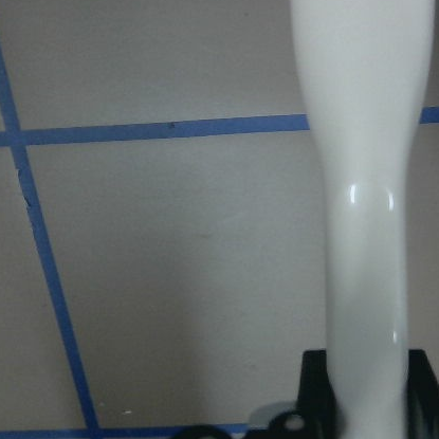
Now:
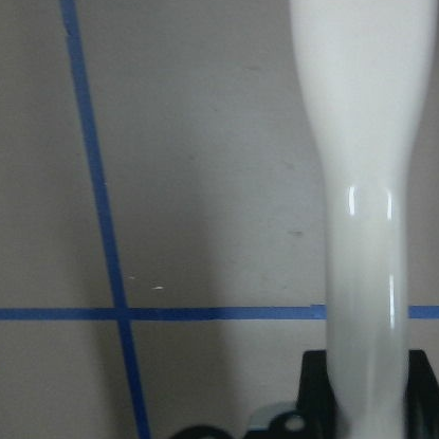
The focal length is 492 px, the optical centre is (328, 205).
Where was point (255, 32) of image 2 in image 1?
[207, 208]
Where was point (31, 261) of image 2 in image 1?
[3, 393]
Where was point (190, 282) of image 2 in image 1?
[155, 407]
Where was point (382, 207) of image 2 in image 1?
moved
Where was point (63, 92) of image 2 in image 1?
[30, 255]
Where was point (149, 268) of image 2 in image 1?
[116, 396]
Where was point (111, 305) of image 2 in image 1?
[82, 427]
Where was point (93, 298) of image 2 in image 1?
[65, 422]
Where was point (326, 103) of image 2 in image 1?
moved
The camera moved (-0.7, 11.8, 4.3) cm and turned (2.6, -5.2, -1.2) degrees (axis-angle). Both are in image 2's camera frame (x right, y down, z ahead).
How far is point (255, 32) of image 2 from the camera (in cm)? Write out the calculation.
In image 1: (207, 208)
Lens distortion: small
With the camera's turn undone = (207, 208) rotated by (-2.6, 5.2, 1.2) degrees = (253, 228)
Parallax in y = 228 - 32 = 196 px
Pixels from centre = 228 - 205 = 23 px
Depth = (focal length · move down - pixels from centre · move ahead) / parallax = (492 · 11.8 - 23 · 4.3) / 196 = (5805.6 - 98.9) / 196 = 5706.7 / 196 = 29.1 cm
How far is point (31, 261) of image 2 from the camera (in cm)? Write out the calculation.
In image 1: (3, 393)
Lens distortion: small
With the camera's turn undone = (3, 393) rotated by (-2.6, 5.2, 1.2) degrees = (55, 402)
Parallax in y = 402 - 261 = 141 px
Pixels from centre = 402 - 205 = 197 px
Depth = (focal length · move down - pixels from centre · move ahead) / parallax = (492 · 11.8 - 197 · 4.3) / 141 = (5805.6 - 847.1) / 141 = 4958.5 / 141 = 35.2 cm
